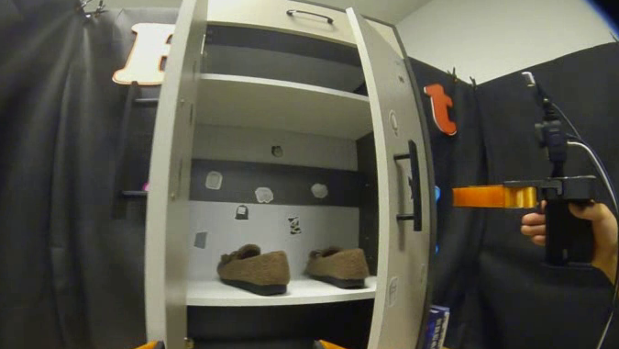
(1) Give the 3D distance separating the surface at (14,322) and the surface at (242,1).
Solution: I'd say 100.6 cm.
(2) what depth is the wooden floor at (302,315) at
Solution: This image doesn't seem to have a wooden floor in it.
